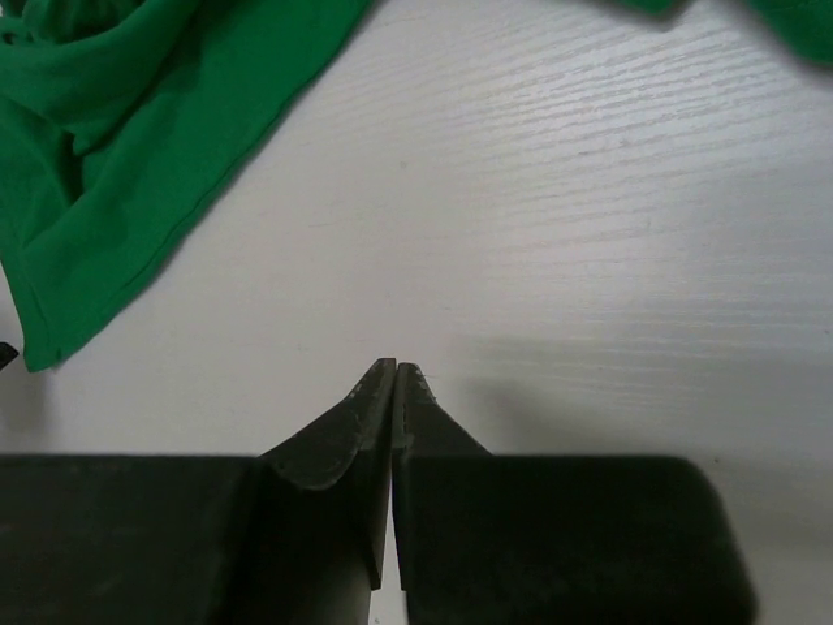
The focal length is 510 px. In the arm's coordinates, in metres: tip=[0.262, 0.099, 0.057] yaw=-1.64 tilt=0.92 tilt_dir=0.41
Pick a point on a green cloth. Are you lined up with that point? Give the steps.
Green cloth: at (137, 103)
Spot straight below the gripper: (465, 354)
Error right in the picture: about -0.174 m
Error up in the picture: about 0.111 m
Picture right, in the arm's axes = (cos(yaw), sin(yaw)) = (cos(-1.64), sin(-1.64)) = (-0.069, -0.998)
Picture up, in the arm's axes = (-sin(yaw), cos(yaw)) = (0.998, -0.069)
Move = error right * picture right + error up * picture up = -0.174 * (-0.069, -0.998) + 0.111 * (0.998, -0.069) = (0.123, 0.166) m
Target = tip + move = (0.262, 0.099) + (0.123, 0.166) = (0.385, 0.265) m
Length of the move = sqrt(0.123^2 + 0.166^2) = 0.207 m
Lined up (within 0.02 m)? 0.207 >= 0.02, so no
